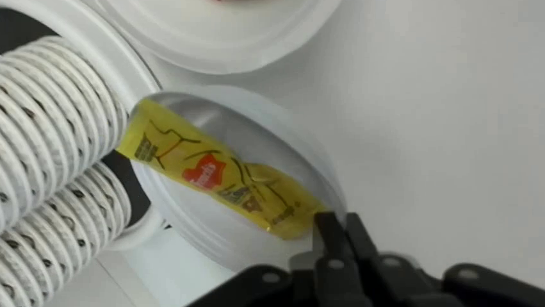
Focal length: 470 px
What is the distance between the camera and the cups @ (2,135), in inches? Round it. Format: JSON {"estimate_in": 10}
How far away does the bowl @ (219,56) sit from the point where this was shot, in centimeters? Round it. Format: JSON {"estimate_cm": 27}
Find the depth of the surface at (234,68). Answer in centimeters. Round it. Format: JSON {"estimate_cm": 27}
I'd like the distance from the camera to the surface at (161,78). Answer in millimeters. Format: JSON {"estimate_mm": 313}
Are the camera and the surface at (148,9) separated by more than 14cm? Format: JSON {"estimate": true}
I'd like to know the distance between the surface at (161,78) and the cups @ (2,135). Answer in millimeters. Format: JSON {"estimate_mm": 105}
